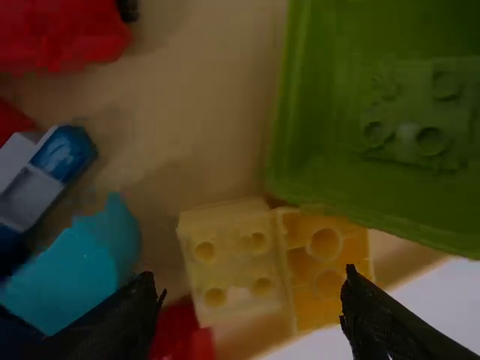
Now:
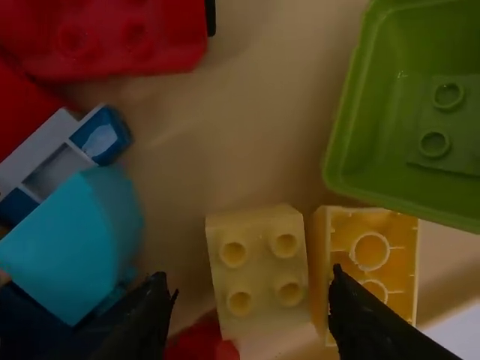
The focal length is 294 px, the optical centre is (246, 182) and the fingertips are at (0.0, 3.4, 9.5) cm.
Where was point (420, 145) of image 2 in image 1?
[363, 136]
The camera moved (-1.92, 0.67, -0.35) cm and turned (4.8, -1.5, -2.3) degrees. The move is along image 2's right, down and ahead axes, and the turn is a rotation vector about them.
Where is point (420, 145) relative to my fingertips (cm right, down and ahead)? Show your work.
Match in image 1: (363, 136)
Lens distortion: small
With the camera's turn undone = (363, 136) rotated by (-4.8, 1.5, 2.3) degrees = (372, 165)
Shift in x = 372 - 420 = -48 px
Pixels from centre = 372 - 246 = 126 px
Depth = (focal length · move right - pixels from centre · move ahead) / shift = (294 · (-1.92) - 126 · (-0.35)) / (-48) = (-564.48 - (-44.1)) / (-48) = -520.38 / (-48) = 10.8 cm
Right of the camera = (x - centre x) · depth / focal length = (420 - 246) · 10.8 / 294 = 6.4 cm
Down from the camera = (y - centre y) · depth / focal length = (145 - 182) · 10.8 / 294 = -1.4 cm
Offset = (right, down, depth) - fingertips = (6.4, -1.4, 10.8) - (0.0, 3.4, 9.5) = (6.4, -4.8, 1.3) cm
Would the fingertips close on that exact spot? no
